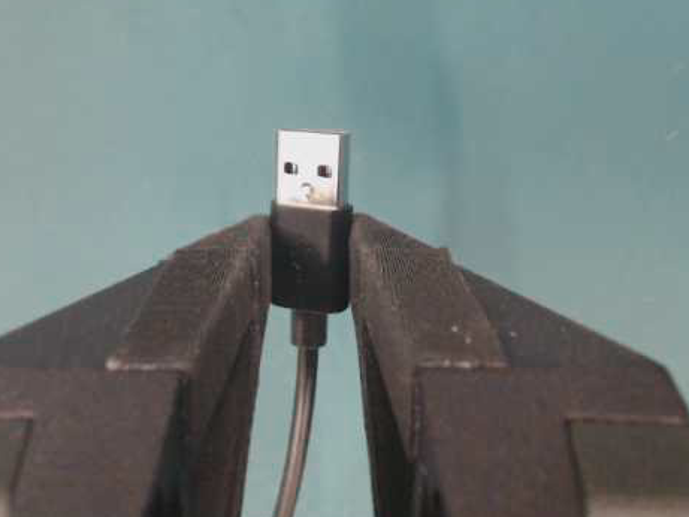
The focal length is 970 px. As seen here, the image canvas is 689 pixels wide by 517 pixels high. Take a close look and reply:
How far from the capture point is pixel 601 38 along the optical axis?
0.658 feet

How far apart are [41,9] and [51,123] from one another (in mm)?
23

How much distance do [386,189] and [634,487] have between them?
14.2 centimetres

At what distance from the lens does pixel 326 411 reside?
218 mm

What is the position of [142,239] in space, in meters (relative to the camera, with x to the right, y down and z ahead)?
(-0.043, -0.004, 0.207)

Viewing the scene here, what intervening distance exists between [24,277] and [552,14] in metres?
0.124

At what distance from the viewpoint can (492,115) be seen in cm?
20.3

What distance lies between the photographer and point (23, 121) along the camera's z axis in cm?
20.0

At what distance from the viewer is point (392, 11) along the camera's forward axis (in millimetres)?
197

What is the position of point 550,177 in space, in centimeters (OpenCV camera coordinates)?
(4.4, -1.7, 20.7)

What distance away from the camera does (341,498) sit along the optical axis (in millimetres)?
224

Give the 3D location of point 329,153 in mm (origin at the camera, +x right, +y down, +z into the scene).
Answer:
(-2, -17, 154)

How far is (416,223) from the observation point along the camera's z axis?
20.9 centimetres

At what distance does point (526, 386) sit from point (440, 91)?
0.429ft

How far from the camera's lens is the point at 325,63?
20.0 centimetres

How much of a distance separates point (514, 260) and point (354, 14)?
6.3 centimetres

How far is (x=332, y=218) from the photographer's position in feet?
0.507

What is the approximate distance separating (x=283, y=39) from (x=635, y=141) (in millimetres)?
77
